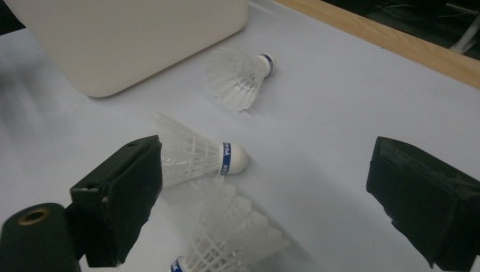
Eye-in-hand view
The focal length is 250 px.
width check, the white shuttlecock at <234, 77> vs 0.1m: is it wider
No.
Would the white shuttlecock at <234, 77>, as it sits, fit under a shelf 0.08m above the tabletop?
Yes.
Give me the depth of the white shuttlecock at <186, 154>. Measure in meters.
0.179m.
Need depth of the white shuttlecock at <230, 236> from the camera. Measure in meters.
0.139m.
